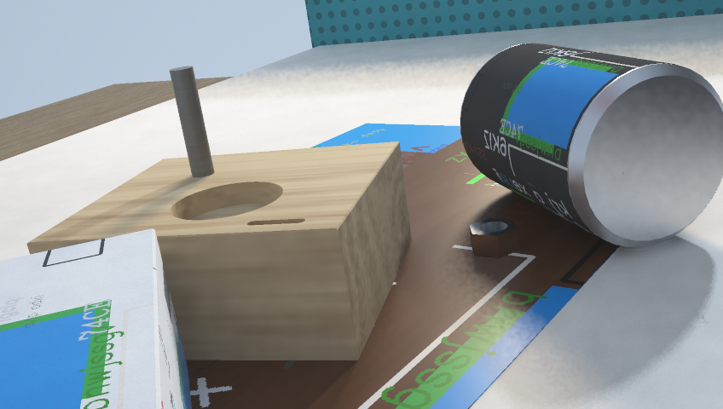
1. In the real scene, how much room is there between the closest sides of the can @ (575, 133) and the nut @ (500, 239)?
Around 0.5 inches.
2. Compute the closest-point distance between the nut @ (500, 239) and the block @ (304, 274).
Around 1.1 inches.
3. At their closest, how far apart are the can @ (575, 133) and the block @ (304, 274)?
Around 1.7 inches.
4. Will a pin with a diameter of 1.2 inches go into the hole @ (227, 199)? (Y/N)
Y.
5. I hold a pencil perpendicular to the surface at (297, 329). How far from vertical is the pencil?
Around 90 deg.
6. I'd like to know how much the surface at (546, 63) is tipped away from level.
Around 21 deg.
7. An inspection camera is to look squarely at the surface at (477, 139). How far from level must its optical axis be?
Around 1 deg.
